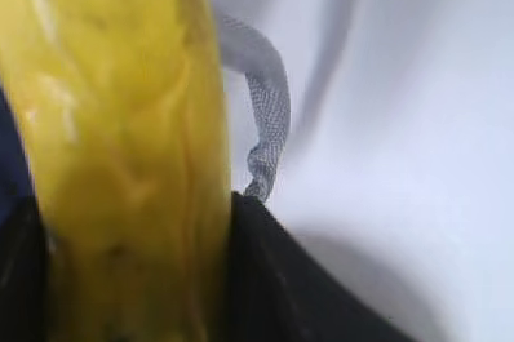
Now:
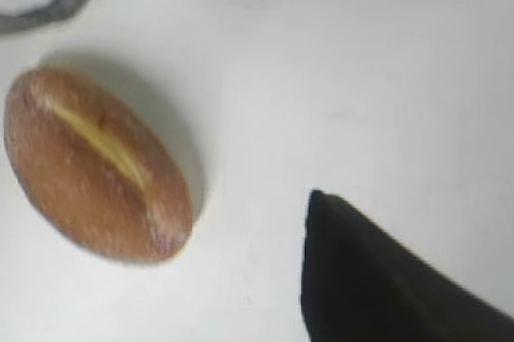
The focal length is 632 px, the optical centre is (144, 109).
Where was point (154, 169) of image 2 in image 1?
out of view
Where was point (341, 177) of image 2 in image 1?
out of view
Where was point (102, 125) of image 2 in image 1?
hidden
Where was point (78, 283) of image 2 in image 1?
out of view
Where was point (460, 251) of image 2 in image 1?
out of view
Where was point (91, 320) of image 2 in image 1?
out of view
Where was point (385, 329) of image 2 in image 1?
on the gripper
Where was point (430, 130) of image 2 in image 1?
out of view
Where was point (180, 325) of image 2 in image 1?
out of view
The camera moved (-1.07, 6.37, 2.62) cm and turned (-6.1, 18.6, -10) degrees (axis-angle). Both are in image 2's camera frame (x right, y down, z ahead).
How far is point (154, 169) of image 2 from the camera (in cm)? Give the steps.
Same point in image 1: out of view, so can't triangulate
Depth by eye ≈ 27.8 cm
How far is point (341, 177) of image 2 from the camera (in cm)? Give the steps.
Same point in image 1: out of view, so can't triangulate
Depth by eye ≈ 31.4 cm
